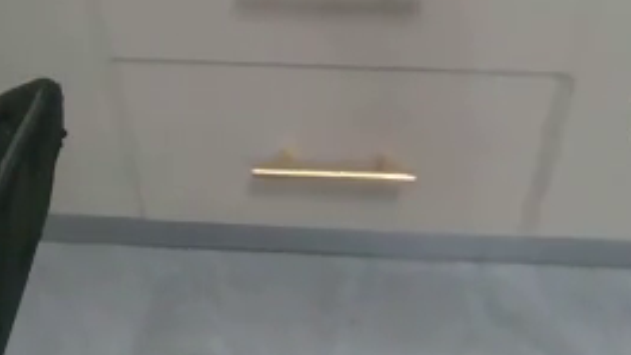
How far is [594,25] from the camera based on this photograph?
0.573 meters

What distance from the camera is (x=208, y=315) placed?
795 millimetres

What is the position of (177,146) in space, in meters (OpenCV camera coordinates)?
(-0.123, -0.028, 0.685)

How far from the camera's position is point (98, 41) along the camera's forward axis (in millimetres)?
611

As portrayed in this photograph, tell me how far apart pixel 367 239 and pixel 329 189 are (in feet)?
0.441

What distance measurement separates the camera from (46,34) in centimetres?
60.9

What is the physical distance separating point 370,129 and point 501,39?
0.440 feet

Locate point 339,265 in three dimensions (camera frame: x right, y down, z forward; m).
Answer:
(0.024, 0.092, 0.837)

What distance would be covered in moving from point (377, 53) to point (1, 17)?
0.298 metres

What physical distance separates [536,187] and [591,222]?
0.074 meters

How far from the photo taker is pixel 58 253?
0.851 meters

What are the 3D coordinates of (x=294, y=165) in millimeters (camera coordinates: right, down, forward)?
(-20, -12, 692)

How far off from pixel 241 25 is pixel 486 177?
0.256m

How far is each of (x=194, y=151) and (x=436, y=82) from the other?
22.3cm

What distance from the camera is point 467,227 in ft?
2.414

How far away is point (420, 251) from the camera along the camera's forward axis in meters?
0.834

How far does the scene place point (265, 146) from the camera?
0.677m

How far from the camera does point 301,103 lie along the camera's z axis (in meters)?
0.640
